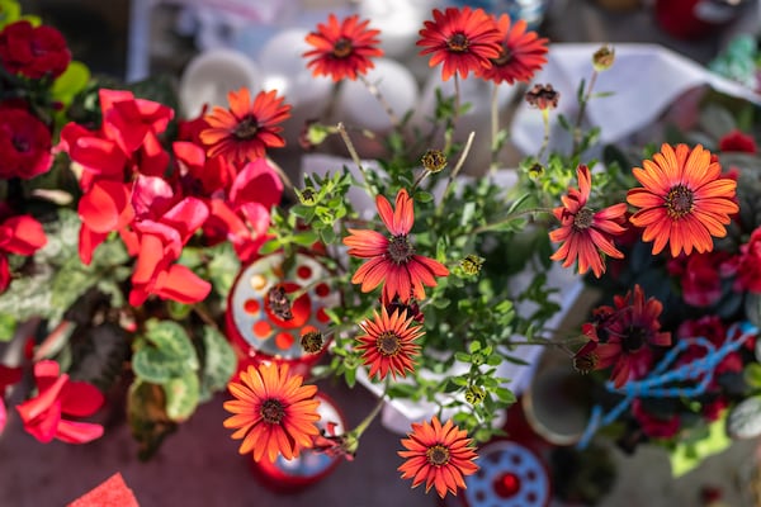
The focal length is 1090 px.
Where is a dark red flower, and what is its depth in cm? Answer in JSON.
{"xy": [624, 337], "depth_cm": 61.7}
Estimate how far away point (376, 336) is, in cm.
55.3
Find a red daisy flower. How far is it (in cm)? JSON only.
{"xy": [393, 254], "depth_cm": 57.0}
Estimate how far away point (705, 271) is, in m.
0.711
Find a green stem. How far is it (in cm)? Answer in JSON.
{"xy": [495, 128], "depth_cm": 67.2}
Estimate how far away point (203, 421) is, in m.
0.830
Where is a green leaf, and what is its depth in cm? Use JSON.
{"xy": [216, 363], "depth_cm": 74.3}
